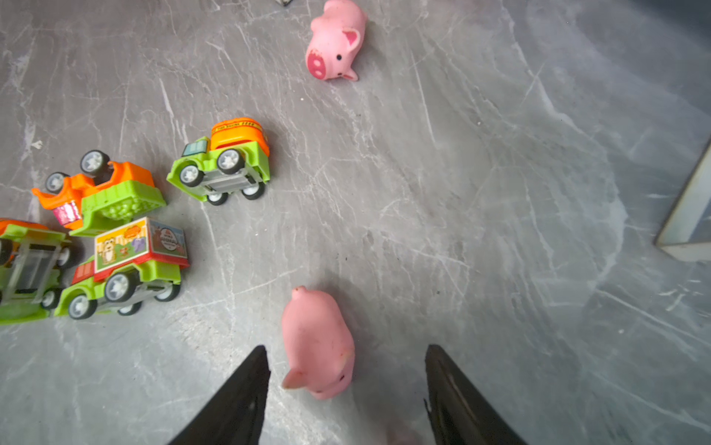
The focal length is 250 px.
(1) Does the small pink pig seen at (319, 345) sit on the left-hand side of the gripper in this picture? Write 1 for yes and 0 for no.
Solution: 1
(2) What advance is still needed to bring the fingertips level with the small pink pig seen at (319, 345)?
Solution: 0.014 meters
